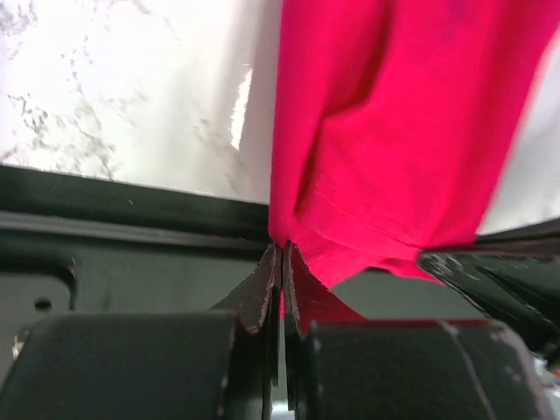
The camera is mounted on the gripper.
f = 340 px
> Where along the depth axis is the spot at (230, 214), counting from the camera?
Around 17.1 centimeters
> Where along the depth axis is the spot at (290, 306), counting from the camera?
Around 8.4 centimeters
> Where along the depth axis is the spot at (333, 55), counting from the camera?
Around 14.5 centimeters
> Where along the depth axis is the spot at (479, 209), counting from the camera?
Around 20.0 centimeters
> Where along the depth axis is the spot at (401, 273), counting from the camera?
Around 22.2 centimeters
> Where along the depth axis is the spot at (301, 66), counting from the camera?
Around 14.0 centimeters
